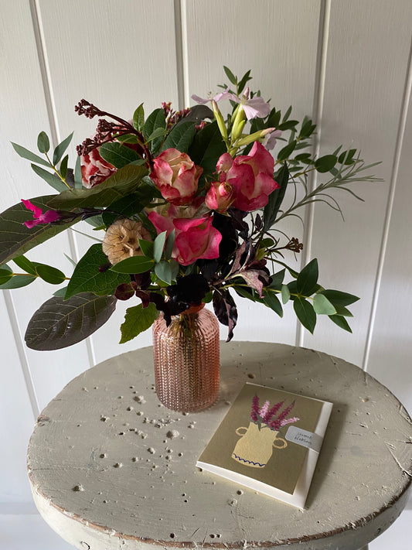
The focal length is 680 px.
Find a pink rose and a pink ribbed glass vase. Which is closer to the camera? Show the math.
Pink rose: pixel (188, 235), depth ~ 71.4 cm
Pink ribbed glass vase: pixel (187, 360), depth ~ 91.0 cm
Comparison: 71.4 < 91.0
Answer: pink rose
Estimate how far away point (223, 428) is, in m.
0.902
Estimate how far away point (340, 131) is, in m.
1.051
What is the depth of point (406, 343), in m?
1.219
